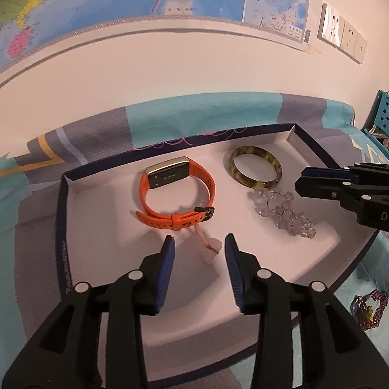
nearest pick (the shallow white tray at pixel [92, 209], pixel [100, 293]):
Pixel [100, 293]
more distant of pixel [240, 116] / pixel [284, 197]:
Pixel [240, 116]
distance from the shallow white tray at pixel [92, 209] to the orange rubbery watch at pixel [179, 194]:
8.5 cm
